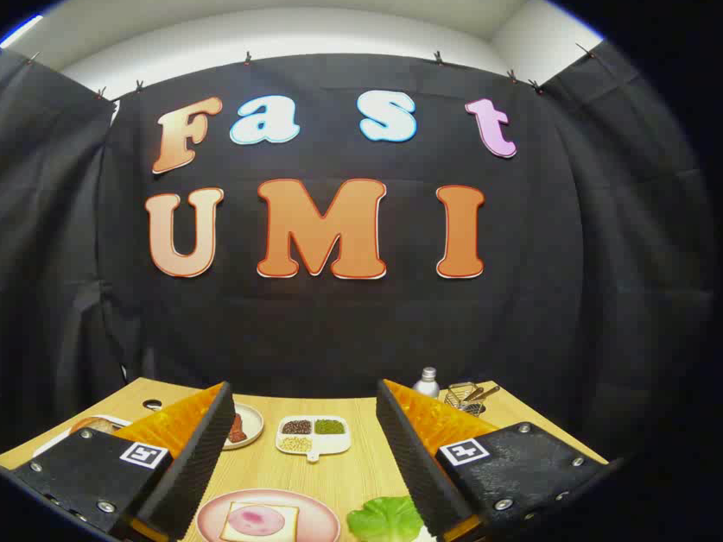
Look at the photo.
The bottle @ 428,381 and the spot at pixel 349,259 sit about 426mm from each other.
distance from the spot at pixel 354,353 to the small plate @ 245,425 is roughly 395mm
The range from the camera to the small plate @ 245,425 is 511mm.
